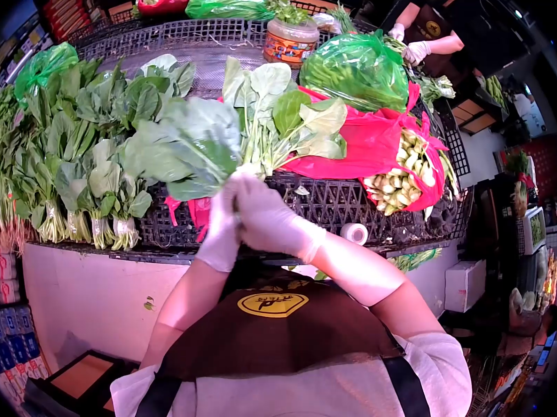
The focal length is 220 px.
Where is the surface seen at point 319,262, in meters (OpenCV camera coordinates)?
(0.054, 0.071, 0.272)

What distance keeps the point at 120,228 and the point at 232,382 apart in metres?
0.429

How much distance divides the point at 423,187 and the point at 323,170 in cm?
25.1

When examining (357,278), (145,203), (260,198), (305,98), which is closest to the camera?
(357,278)

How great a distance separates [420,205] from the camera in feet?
1.580

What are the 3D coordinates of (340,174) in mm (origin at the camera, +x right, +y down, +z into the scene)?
(149, -83, 500)

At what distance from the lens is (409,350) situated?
0.524ft

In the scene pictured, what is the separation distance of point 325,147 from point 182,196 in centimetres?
37.9

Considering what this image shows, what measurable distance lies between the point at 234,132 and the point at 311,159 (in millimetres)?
267

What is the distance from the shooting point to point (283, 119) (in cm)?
45.4

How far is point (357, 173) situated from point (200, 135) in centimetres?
35.6

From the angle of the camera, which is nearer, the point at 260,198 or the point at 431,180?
the point at 260,198

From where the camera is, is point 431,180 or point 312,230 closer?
point 312,230

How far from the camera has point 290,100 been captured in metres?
0.444

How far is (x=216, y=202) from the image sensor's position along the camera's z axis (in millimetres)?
326

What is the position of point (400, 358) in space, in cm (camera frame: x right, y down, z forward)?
(12.4, 15.1, 15.0)

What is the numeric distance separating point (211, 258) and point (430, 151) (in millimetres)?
540

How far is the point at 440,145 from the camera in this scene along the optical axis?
0.423 meters

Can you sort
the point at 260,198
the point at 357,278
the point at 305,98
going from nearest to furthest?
the point at 357,278 < the point at 260,198 < the point at 305,98

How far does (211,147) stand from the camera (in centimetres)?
31.6

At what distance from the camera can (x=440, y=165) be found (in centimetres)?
43.2

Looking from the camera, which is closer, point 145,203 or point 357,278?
point 357,278

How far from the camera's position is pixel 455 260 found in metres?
1.641
